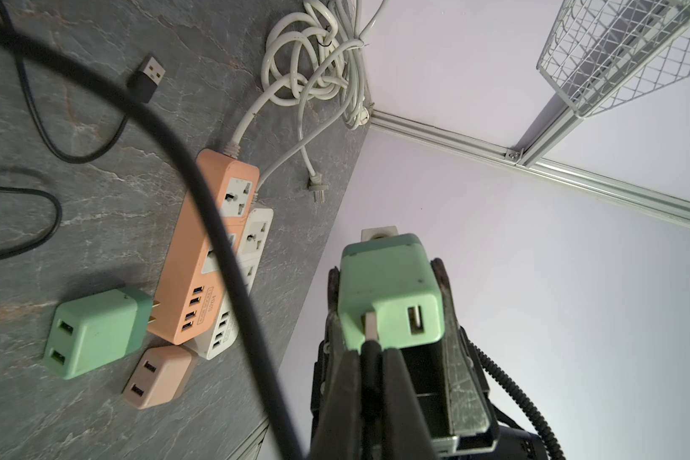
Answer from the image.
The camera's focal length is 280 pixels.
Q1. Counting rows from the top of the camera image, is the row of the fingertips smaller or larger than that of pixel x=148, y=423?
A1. smaller

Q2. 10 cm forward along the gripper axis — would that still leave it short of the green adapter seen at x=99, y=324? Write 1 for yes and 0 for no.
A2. 0

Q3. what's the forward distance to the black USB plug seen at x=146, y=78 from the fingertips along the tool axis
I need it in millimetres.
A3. 132 mm

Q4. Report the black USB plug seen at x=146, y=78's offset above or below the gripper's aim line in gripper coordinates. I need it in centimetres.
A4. 7.3 cm up

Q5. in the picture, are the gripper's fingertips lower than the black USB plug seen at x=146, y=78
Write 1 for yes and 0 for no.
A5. 1

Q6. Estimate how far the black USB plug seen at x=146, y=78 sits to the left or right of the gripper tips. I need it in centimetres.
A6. 13.7 cm left

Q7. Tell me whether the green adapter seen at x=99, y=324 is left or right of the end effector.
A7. left

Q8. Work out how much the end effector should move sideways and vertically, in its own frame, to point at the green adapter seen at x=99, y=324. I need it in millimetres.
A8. 167 mm left, 57 mm down

